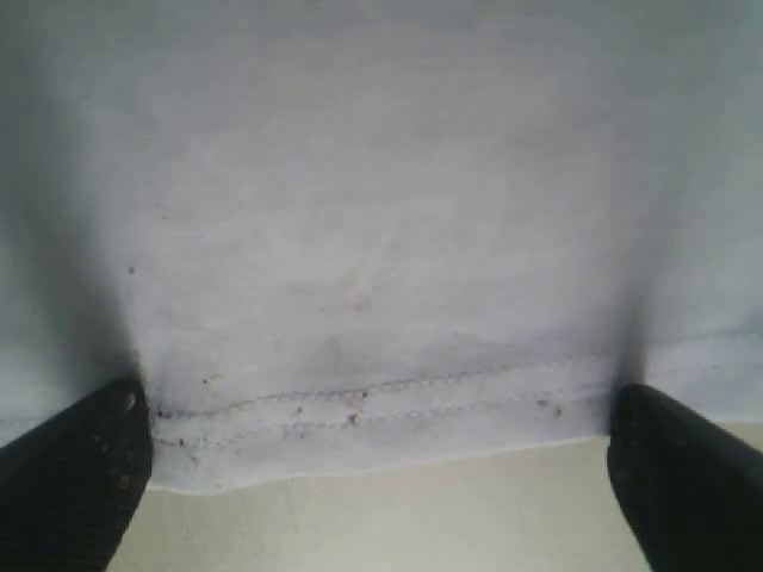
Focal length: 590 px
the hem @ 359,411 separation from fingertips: 4 millimetres.
